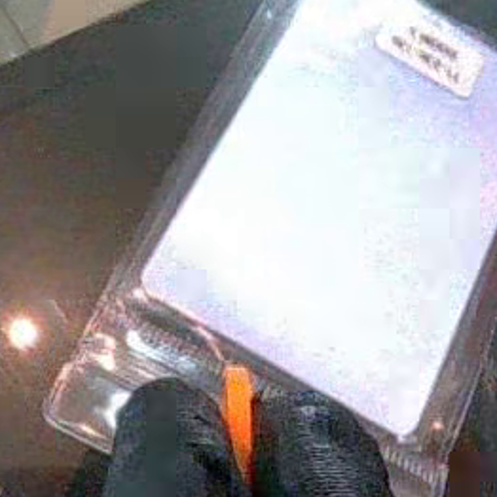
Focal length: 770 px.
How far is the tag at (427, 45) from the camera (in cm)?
16.4
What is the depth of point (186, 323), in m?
0.122
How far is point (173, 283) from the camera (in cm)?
12.1
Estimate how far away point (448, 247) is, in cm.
14.6
